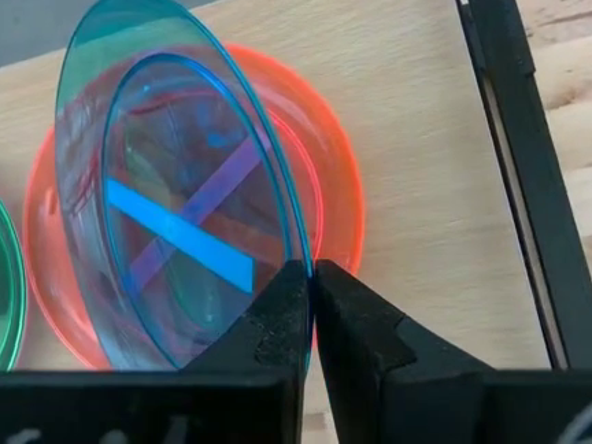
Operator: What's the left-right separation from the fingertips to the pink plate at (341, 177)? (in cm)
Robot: right by 2.0 centimeters
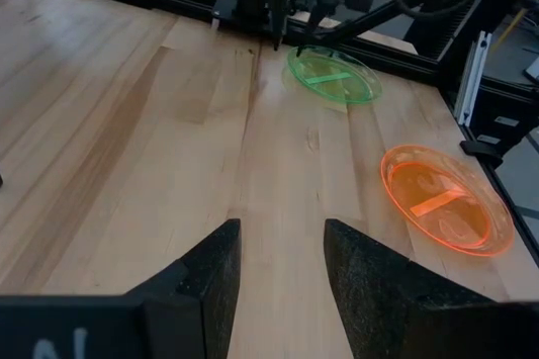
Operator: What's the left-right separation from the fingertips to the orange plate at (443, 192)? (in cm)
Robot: right by 21.0 centimeters
